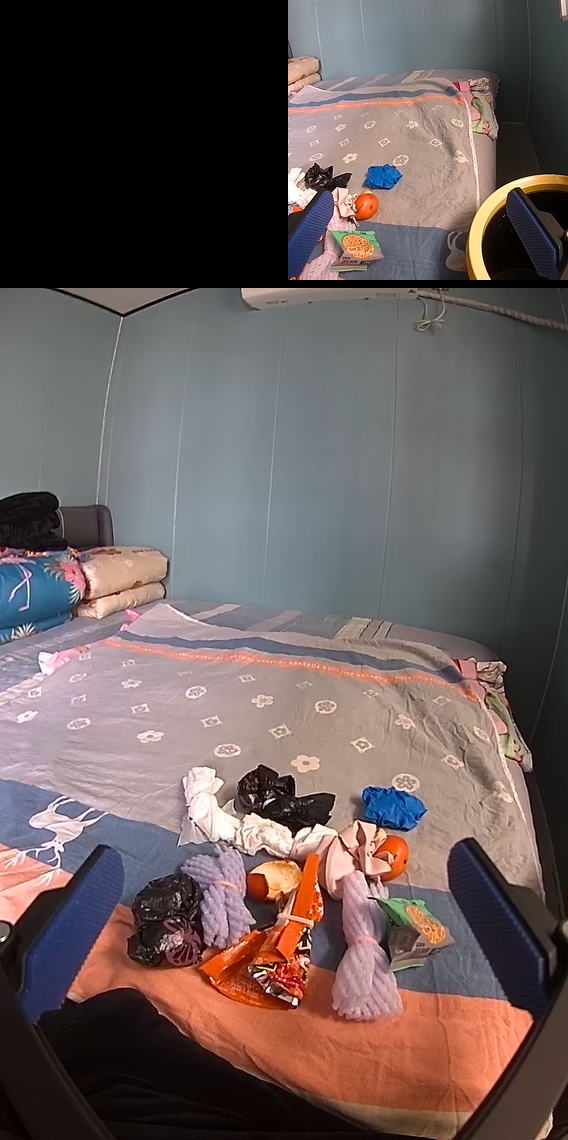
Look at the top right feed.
Operator: which is nearer, the bin at 498,274 or the blue glove at 383,176
Answer in JSON.
Robot: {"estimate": "bin"}
Operator: What is the maximum extent of the blue glove at 383,176 (mm)? Roughly is fine. Answer in JSON.
Robot: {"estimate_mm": 84}
